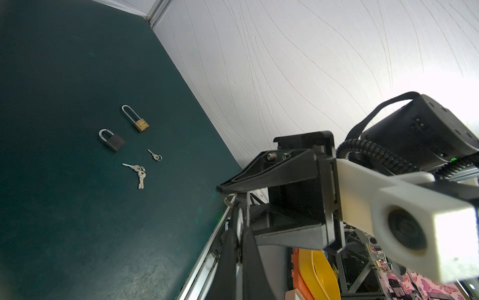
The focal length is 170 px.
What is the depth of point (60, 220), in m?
0.264
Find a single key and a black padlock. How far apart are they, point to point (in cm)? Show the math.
Single key: at (155, 156), depth ≈ 43.8 cm
Black padlock: at (111, 140), depth ≈ 36.3 cm
Difference across the image ≈ 6.9 cm
Depth difference = 43.8 − 36.3 = 7.5 cm
Distance = √(difference across the image² + depth difference²) = √(6.9² + 7.5²) = 10.2 cm
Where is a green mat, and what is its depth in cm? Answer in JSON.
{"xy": [65, 207], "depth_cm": 27.4}
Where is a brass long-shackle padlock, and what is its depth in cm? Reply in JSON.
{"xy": [137, 120], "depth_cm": 43.2}
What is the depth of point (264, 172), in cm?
13.4
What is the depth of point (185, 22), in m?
0.667
